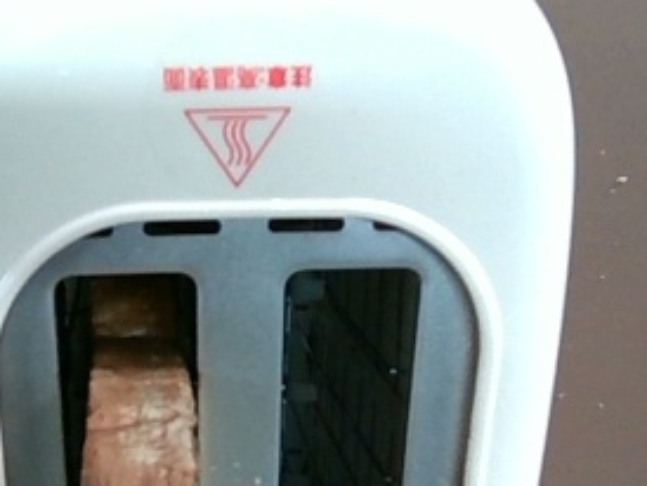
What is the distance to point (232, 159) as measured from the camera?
0.503 ft

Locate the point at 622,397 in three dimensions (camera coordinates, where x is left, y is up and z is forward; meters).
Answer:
(-0.119, -0.063, 0.379)

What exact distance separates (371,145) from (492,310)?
0.04 metres

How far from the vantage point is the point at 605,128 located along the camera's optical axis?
34.7cm

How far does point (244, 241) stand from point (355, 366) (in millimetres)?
40

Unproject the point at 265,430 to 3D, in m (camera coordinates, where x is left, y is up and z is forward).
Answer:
(0.011, -0.036, 0.175)

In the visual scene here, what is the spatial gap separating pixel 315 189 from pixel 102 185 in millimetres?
36

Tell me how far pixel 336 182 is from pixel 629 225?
0.750 feet

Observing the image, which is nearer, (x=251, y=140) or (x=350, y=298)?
(x=251, y=140)

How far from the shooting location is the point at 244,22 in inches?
5.83

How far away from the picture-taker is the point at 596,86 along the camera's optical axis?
13.45 inches

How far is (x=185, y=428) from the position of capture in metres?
0.15

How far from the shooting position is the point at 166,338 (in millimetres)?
174

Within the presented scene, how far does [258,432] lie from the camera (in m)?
0.17

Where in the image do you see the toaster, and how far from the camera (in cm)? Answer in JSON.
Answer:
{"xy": [232, 41], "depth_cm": 14.8}

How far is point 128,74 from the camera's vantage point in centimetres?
14.6

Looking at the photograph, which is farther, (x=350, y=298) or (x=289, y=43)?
(x=350, y=298)
